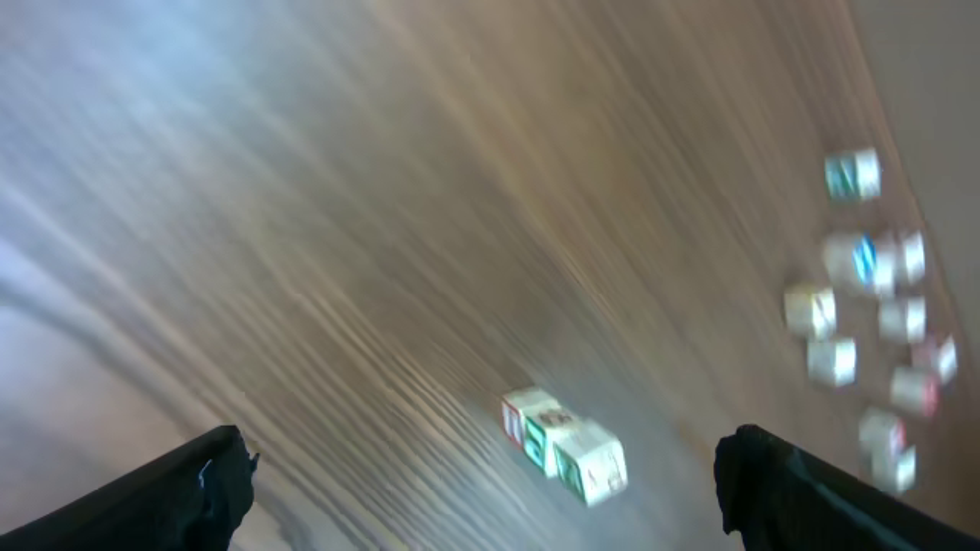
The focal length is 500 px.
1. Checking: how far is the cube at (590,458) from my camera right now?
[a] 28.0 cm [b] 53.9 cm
a
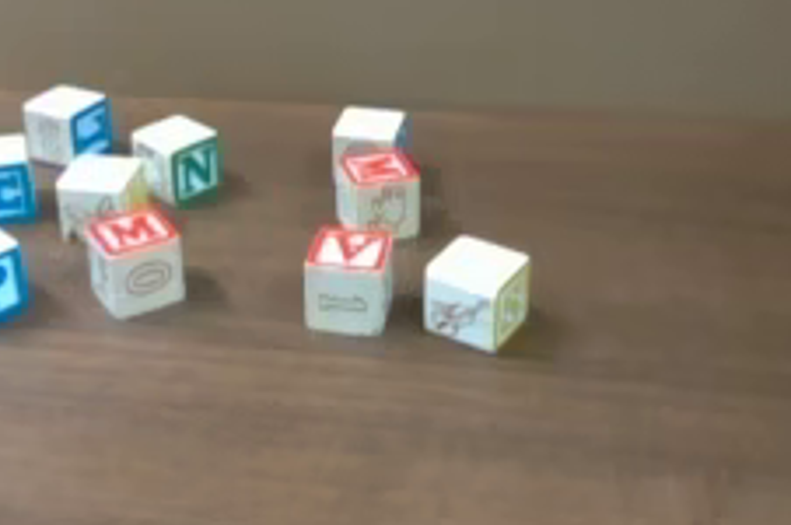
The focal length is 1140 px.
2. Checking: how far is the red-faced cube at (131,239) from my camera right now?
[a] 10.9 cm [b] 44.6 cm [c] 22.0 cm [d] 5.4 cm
b
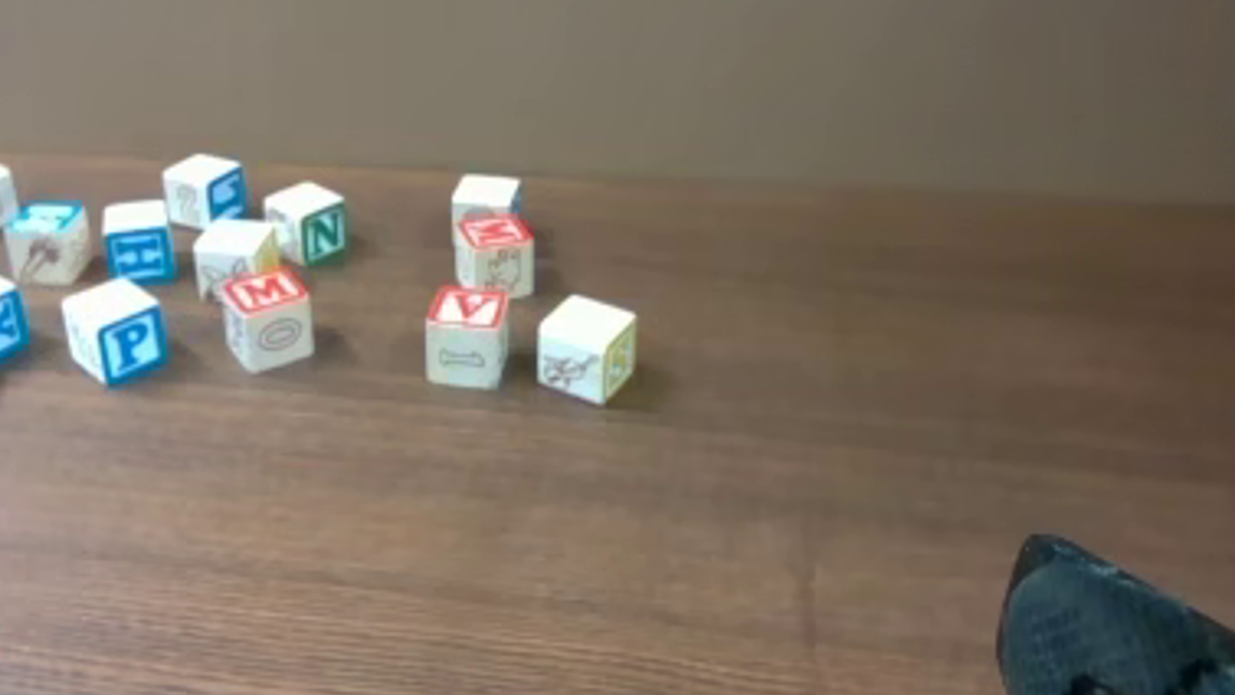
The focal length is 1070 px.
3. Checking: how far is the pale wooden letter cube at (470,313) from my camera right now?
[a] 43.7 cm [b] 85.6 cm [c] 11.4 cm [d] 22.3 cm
a
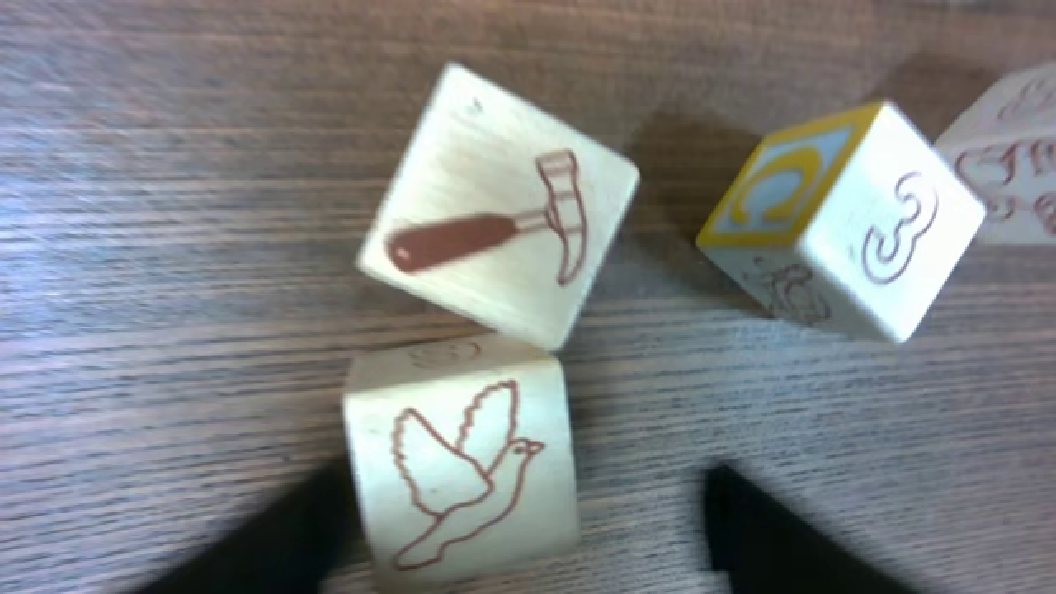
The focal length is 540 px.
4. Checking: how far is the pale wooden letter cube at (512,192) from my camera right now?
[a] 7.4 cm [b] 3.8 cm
a
